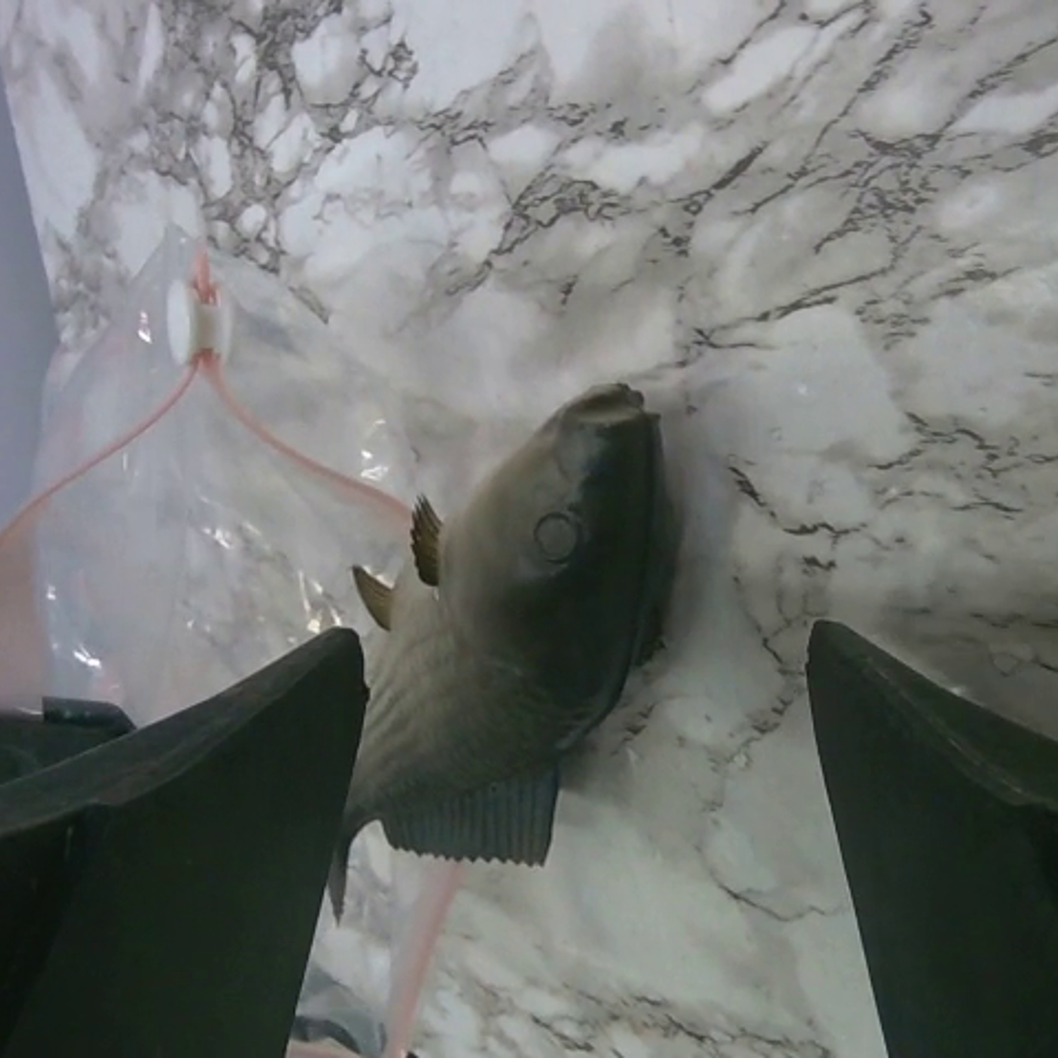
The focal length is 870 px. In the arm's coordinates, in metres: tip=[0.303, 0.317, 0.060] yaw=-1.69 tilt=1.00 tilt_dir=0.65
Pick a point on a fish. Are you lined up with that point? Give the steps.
Fish: pixel (536, 607)
Where the gripper would land if lowered vertically: (745, 596)
Error right in the image: about -0.018 m
Error up in the image: about 0.003 m
Image right, in the arm's axes = (cos(yaw), sin(yaw)) = (cos(-1.69), sin(-1.69)) = (-0.119, -0.993)
Image up, in the arm's axes = (-sin(yaw), cos(yaw)) = (0.993, -0.119)
Move = error right * image right + error up * image up = -0.018 * (-0.119, -0.993) + 0.003 * (0.993, -0.119) = (0.005, 0.018) m
Goal = tip + move = (0.303, 0.317) + (0.005, 0.018) = (0.308, 0.335) m
Distance to move = sqrt(0.005^2 + 0.018^2) = 0.019 m
Lined up (within 0.02 m)? 0.019 < 0.02, so yes
